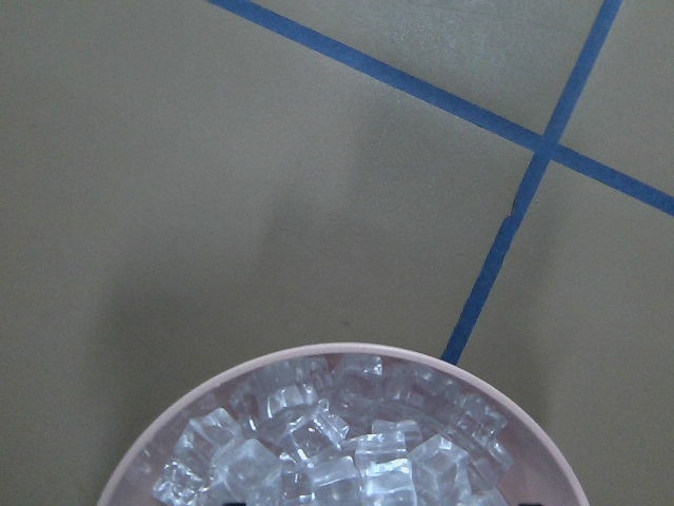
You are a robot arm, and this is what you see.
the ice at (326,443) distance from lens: 9 inches
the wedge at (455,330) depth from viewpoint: not in view
